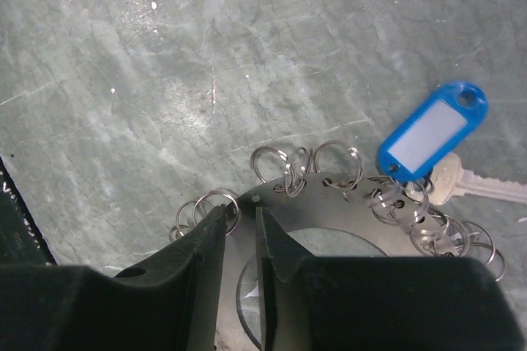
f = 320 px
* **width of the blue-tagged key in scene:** 2.2 centimeters.
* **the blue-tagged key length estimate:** 4.9 centimeters.
